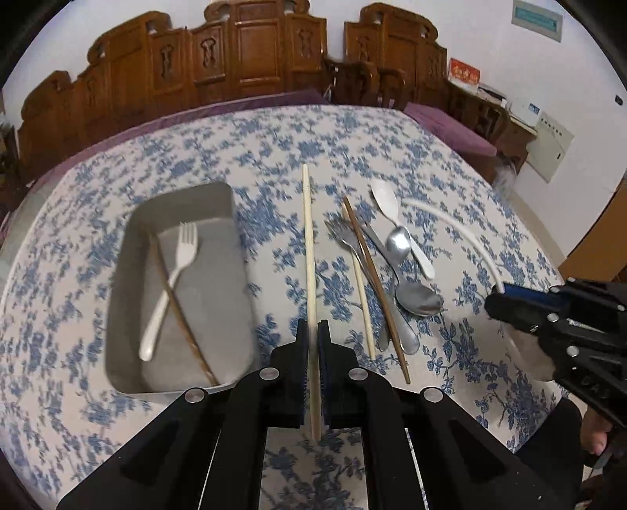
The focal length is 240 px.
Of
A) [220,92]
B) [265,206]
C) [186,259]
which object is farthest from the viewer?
[220,92]

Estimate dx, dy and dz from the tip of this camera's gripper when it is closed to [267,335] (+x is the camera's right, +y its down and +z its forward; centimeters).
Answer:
(-3.9, 2.4, 6.9)

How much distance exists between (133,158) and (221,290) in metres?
0.441

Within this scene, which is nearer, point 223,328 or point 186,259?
point 223,328

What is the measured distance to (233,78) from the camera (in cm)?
86.6

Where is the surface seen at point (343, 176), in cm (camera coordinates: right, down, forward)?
(4.6, -13.7, 34.5)

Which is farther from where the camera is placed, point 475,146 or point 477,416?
point 475,146

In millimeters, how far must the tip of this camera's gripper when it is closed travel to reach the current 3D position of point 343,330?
84

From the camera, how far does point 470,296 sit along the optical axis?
0.764ft

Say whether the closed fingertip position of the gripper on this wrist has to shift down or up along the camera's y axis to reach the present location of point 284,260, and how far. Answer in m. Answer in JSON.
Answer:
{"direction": "up", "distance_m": 0.041}

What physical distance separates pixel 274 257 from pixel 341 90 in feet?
3.033

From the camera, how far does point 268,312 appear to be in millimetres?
213

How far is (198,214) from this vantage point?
259 mm

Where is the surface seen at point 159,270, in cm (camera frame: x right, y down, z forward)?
(-16.6, 0.4, 22.2)

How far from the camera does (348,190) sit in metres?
0.324

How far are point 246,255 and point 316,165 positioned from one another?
0.201 meters

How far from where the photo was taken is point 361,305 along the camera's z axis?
0.728 ft

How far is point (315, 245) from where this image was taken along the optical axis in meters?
0.261

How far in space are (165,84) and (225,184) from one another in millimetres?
1171

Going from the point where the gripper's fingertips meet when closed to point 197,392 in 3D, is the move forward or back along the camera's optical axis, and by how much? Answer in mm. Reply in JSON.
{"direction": "back", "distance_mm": 63}

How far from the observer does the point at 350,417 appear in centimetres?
6.6

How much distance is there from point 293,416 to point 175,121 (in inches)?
45.39

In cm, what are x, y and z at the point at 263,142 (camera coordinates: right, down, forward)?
(-9.3, -23.5, 40.5)

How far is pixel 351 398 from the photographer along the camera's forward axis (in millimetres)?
72

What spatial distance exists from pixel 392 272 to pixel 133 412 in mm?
295

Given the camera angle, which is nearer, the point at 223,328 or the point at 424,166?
the point at 223,328

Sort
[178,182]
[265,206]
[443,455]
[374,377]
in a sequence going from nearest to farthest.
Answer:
[443,455], [374,377], [265,206], [178,182]
